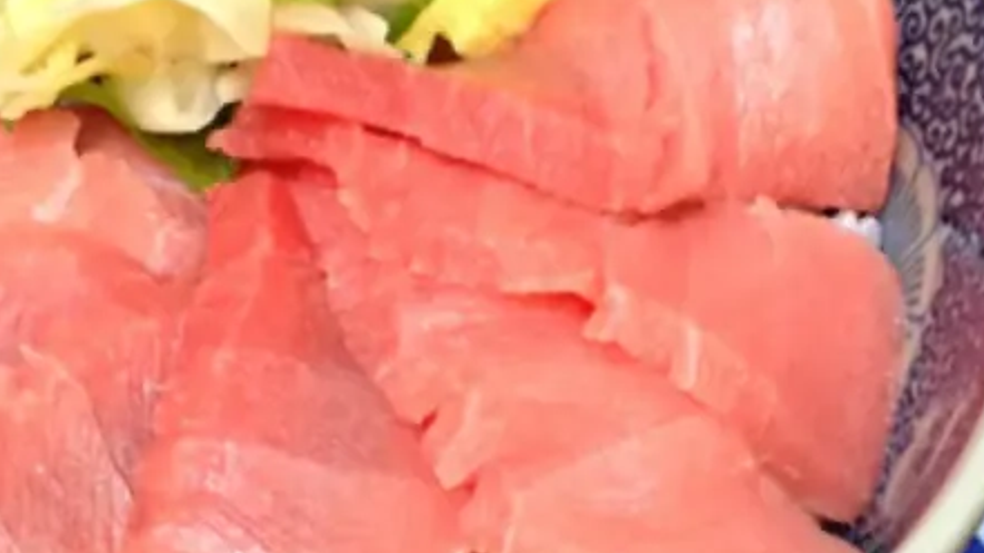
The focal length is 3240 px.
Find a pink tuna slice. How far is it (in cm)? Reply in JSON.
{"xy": [652, 293], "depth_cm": 30.9}
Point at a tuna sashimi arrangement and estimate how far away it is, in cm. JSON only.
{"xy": [244, 244], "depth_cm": 30.8}
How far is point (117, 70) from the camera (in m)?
0.32
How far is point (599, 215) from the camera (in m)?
0.32
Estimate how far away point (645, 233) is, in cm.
31.6
